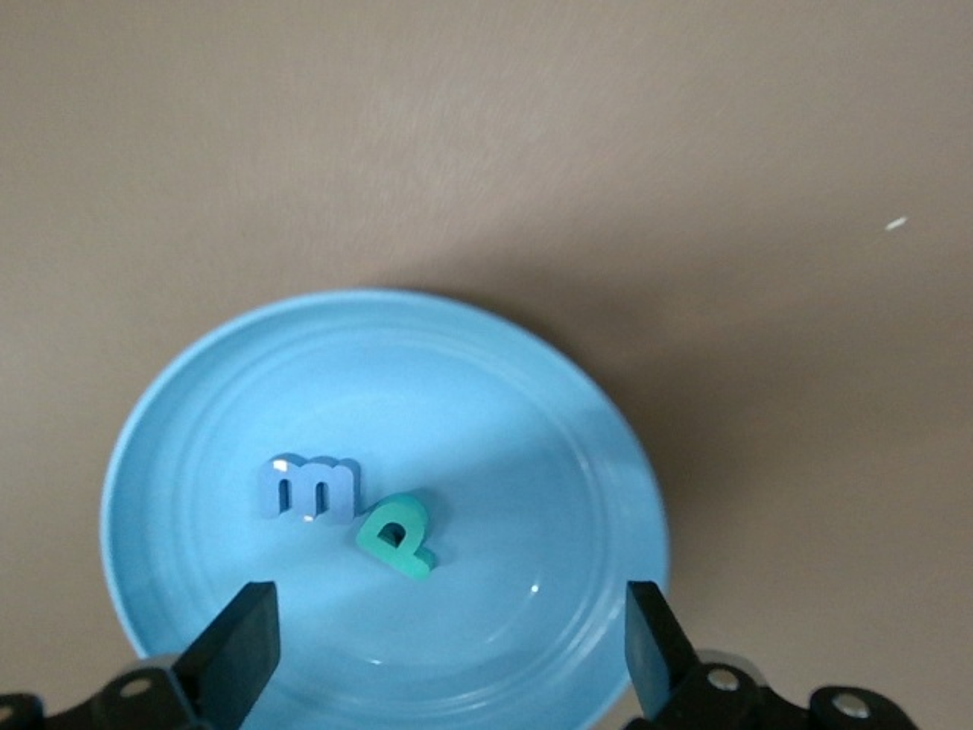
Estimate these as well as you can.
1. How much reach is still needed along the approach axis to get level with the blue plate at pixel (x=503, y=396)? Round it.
4 centimeters
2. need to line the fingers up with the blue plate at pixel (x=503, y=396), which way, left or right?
Right
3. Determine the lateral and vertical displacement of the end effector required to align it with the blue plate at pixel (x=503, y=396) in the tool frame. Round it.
Right 1 centimeter, up 5 centimeters
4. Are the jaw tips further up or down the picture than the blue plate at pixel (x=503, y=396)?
Down
